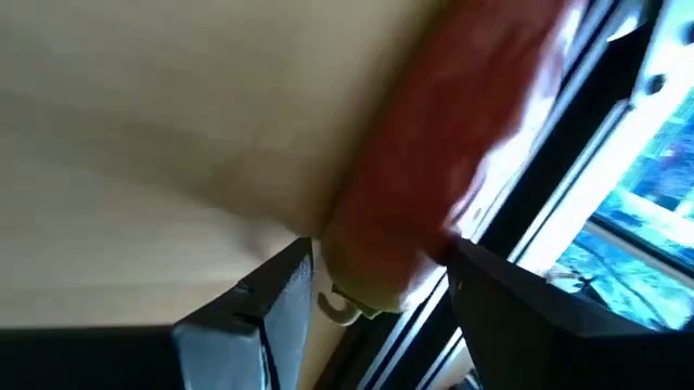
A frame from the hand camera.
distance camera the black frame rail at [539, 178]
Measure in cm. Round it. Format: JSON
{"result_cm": 15}
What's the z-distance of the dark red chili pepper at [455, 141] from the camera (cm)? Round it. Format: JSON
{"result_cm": 9}
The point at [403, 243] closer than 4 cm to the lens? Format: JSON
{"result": false}
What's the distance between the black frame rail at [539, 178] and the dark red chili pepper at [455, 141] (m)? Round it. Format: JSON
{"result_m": 0.08}
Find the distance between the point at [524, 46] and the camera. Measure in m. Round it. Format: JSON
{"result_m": 0.09}
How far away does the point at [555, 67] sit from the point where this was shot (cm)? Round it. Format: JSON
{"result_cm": 9}
